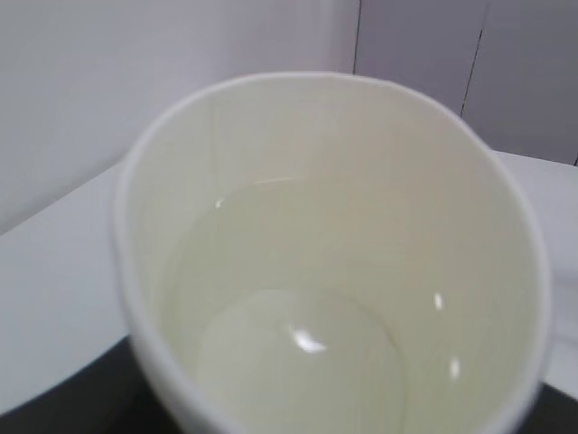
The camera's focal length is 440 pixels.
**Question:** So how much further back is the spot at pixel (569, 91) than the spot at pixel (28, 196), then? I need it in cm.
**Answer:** 81.0 centimeters

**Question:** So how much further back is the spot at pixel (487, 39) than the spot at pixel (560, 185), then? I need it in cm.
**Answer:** 74.0 centimeters

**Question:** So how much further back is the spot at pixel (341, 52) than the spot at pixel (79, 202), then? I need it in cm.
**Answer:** 82.2 centimeters

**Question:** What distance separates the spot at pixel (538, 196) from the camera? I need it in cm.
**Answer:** 57.0 centimeters

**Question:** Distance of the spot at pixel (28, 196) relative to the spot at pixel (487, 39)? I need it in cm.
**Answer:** 130.1 centimeters

